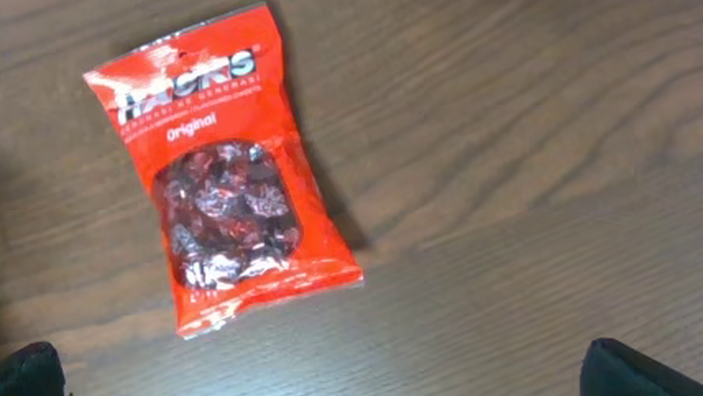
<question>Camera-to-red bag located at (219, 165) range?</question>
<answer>The depth is 289 millimetres.</answer>
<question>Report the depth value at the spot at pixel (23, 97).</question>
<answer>329 millimetres, roughly.</answer>
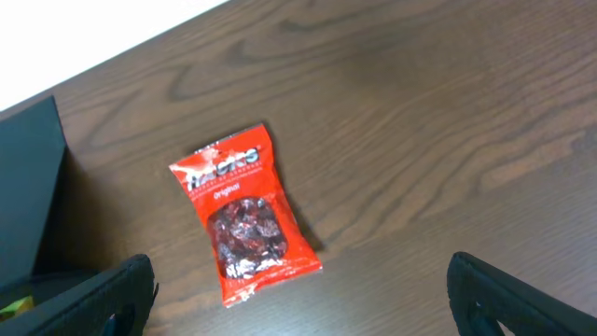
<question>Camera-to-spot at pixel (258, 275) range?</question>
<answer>The depth is 303 millimetres.</answer>
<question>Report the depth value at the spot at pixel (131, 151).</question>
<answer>379 millimetres, roughly.</answer>
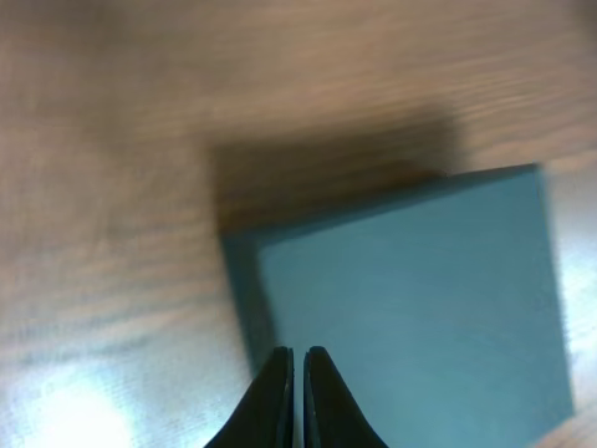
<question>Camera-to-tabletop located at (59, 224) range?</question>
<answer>The depth is 221 millimetres.</answer>
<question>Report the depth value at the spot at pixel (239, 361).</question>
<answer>266 millimetres, roughly.</answer>
